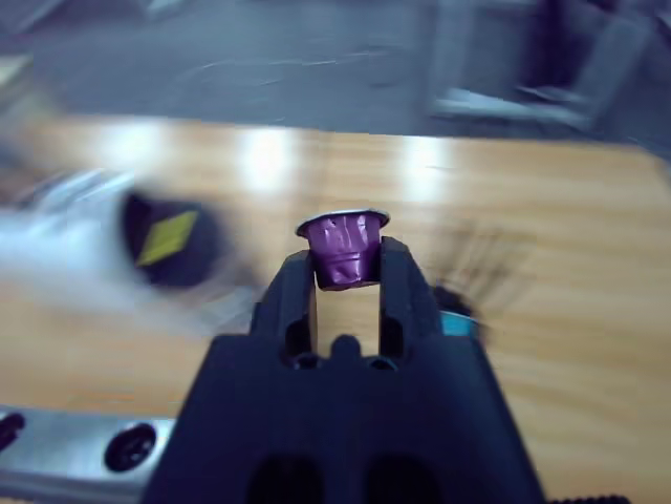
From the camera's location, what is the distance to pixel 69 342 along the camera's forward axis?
407mm

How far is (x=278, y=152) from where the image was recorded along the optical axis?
0.560m

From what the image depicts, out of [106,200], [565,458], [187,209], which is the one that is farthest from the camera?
[565,458]

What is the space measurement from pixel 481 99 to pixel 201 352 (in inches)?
75.59

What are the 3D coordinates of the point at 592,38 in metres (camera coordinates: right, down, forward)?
(1.172, -1.073, 1.411)

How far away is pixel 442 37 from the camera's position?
2109 millimetres

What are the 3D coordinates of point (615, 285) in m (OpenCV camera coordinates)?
(0.370, 0.025, 0.418)

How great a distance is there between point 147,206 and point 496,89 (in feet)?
6.855

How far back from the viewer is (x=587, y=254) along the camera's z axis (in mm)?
440

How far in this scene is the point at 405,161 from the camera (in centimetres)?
53.8

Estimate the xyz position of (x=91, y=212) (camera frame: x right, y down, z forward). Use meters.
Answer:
(-0.186, -0.040, 0.228)

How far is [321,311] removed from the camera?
417 mm

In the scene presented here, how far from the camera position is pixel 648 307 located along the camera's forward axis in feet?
1.318

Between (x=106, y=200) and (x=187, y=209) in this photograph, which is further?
(x=187, y=209)

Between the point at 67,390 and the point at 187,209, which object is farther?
the point at 67,390

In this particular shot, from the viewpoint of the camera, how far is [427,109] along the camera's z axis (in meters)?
1.759

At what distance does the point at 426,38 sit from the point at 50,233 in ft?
8.366

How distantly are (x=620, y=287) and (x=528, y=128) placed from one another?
1.591 meters

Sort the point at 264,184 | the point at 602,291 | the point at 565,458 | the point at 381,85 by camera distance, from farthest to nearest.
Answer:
the point at 381,85 → the point at 264,184 → the point at 602,291 → the point at 565,458

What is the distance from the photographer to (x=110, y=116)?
72.99 inches

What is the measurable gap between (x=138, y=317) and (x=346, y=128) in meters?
1.612

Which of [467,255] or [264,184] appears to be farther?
[264,184]

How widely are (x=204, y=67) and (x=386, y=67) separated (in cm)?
119.1
